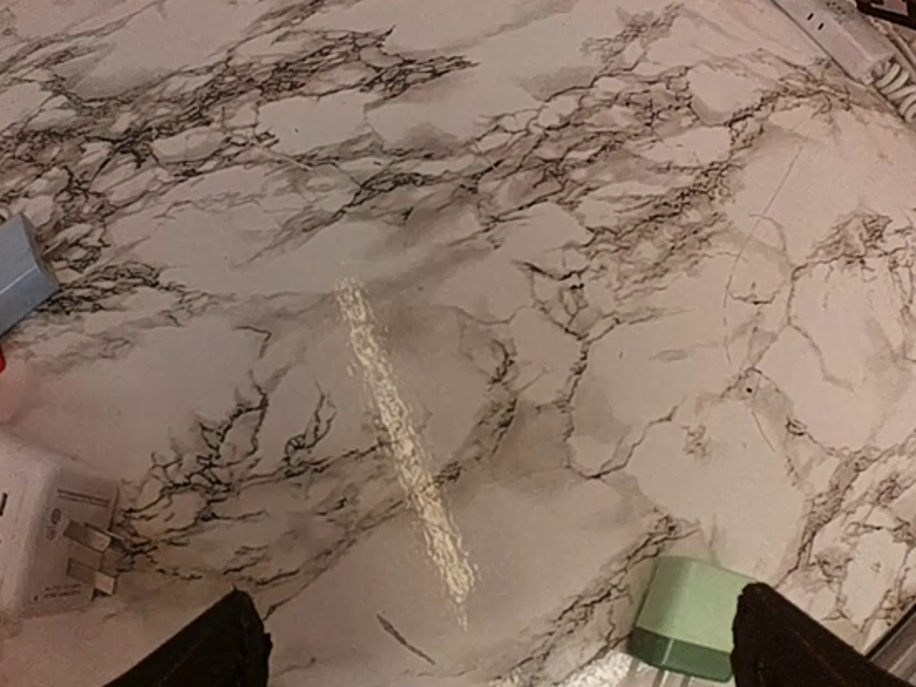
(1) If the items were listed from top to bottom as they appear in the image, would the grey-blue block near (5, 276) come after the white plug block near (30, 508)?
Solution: No.
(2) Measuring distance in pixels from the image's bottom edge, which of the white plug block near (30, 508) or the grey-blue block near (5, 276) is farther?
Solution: The grey-blue block.
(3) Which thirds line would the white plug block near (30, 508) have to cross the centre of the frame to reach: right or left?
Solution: Right.
